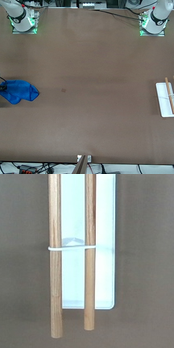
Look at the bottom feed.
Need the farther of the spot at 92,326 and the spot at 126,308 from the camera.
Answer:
The spot at 126,308.
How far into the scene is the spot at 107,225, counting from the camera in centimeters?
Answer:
Approx. 51.1 centimetres.
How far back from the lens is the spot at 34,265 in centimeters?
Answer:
Approx. 54.2 centimetres.
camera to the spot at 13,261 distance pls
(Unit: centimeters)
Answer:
Approx. 54.6 centimetres.
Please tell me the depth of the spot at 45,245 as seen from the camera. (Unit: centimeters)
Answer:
Approx. 53.5 centimetres.
